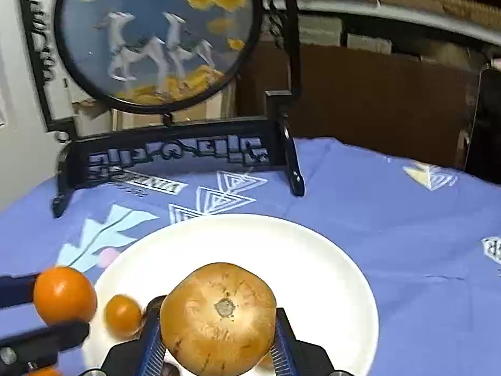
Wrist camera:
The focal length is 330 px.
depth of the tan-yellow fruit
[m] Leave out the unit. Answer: 0.103
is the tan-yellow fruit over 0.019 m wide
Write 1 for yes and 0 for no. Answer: 1
